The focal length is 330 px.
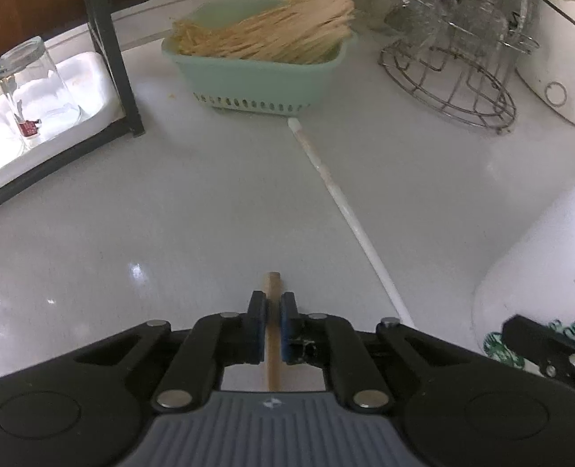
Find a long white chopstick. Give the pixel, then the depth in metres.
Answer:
[346,210], 0.218 metres

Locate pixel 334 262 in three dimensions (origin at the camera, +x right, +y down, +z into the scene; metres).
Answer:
(0.029, 0.017, 0.200)

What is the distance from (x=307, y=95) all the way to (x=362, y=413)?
0.22 meters

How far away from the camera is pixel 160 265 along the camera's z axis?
191 millimetres

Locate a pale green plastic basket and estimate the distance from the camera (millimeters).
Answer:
(261, 72), 204 millimeters

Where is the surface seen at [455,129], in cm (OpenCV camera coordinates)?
(16.0, -9.7, 27.7)

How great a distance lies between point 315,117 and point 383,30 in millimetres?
208

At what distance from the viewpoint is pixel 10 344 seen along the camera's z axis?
0.15 meters

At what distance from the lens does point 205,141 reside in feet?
0.80

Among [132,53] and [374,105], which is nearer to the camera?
[374,105]

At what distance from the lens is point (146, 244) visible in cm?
19.7

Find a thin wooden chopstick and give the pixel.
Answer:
(273, 344)

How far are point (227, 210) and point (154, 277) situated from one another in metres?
0.06

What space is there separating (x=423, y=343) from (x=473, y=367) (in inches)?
0.79

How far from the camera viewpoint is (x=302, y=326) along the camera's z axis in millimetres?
108

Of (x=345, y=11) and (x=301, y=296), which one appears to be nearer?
(x=301, y=296)

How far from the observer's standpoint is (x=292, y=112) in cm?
25.2

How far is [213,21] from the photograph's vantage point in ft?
0.85

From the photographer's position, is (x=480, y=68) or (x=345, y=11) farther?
(x=480, y=68)

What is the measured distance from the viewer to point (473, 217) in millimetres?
225
